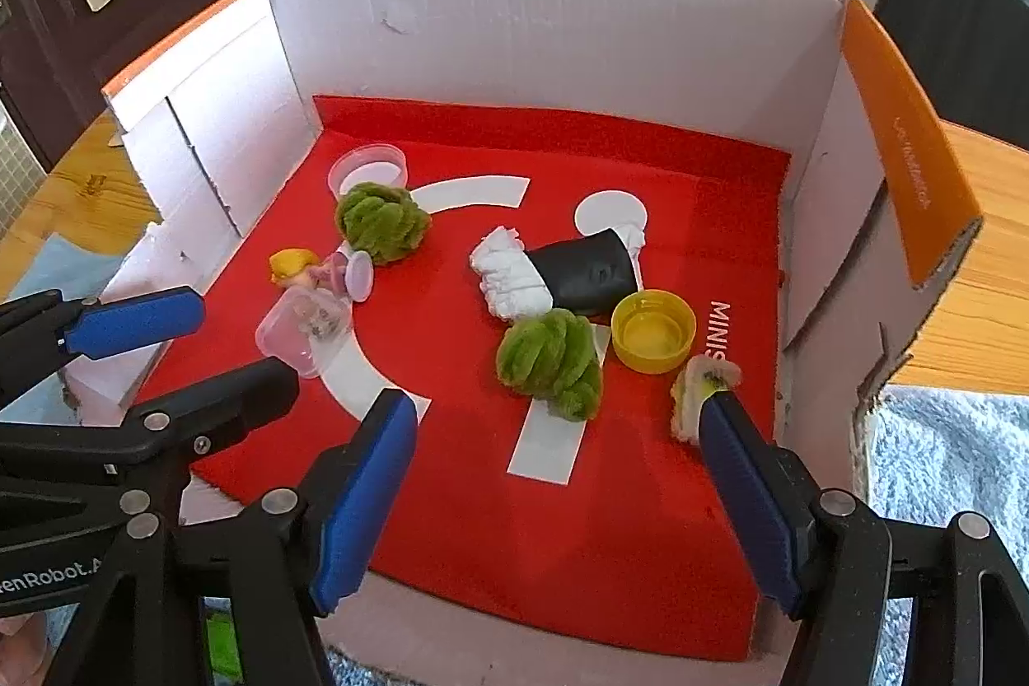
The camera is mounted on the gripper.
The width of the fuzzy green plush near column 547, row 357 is 3 centimeters.
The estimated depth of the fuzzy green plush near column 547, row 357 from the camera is 16 centimeters.
